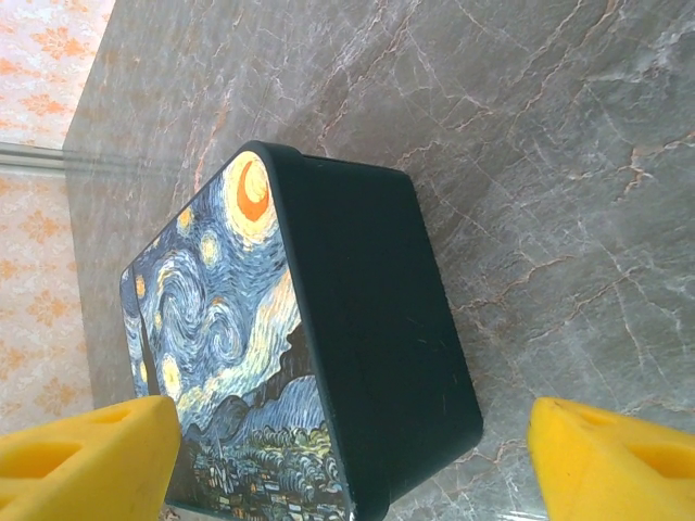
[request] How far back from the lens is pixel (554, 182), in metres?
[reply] Somewhere near 0.144m.
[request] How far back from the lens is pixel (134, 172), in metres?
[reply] Somewhere near 0.448m.
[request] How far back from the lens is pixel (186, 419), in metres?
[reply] Somewhere near 0.190m.
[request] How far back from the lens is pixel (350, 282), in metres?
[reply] Somewhere near 0.140m.
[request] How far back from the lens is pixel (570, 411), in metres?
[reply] Somewhere near 0.081m.
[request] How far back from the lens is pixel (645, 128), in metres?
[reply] Somewhere near 0.124m.
